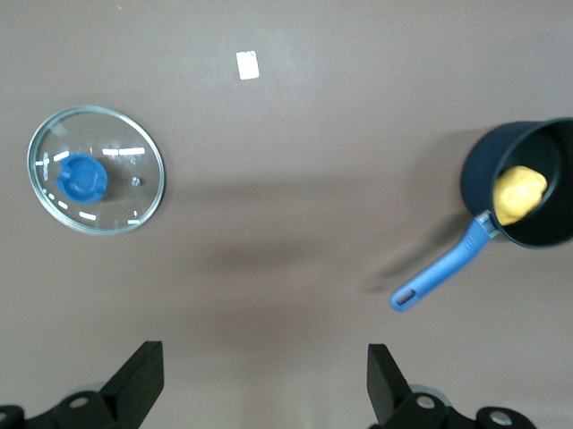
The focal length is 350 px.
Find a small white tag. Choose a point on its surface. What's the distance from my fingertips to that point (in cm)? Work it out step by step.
Where the fingertips would meet: at (267, 349), depth ≈ 16.4 cm
Small white tag: at (248, 65), depth ≈ 43.7 cm
Forward = object depth - fingertip depth = 43.7 - 16.4 = 27.3 cm
Right of the fingertips ≈ -4.1 cm
Down from the fingertips ≈ -25.5 cm
Straight-line distance = sqrt(forward^2 + right^2 + down^2) = sqrt(27.3^2 + (-4.1)^2 + (-25.5)^2) = 37.6 cm
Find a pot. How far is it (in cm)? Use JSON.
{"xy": [537, 228], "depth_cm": 48.2}
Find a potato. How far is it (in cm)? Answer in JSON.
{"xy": [519, 193], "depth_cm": 45.7}
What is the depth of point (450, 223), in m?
0.525
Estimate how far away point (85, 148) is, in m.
0.449
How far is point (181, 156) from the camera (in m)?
0.463
